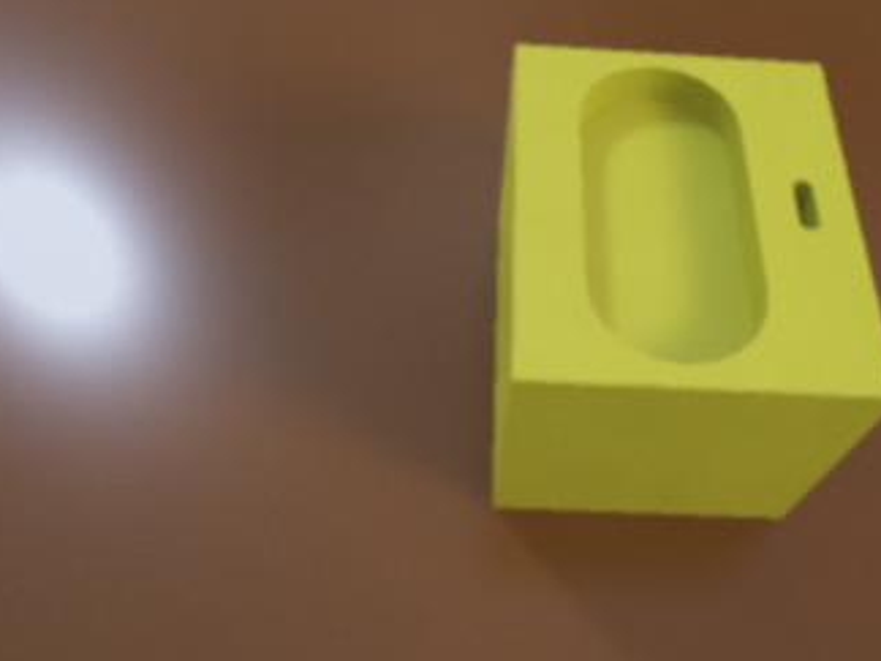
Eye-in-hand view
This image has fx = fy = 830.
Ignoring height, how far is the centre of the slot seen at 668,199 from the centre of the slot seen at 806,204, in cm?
around 3.0 centimeters
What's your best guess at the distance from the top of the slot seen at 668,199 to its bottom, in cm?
around 1.0 centimeters
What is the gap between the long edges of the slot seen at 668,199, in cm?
around 3.6 centimeters
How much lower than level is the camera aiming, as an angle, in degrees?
around 57 degrees
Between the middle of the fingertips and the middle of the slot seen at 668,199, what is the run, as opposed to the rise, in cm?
around 12.0 centimeters
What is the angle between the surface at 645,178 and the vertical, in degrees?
around 90 degrees
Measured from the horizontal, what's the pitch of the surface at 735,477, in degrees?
around 90 degrees
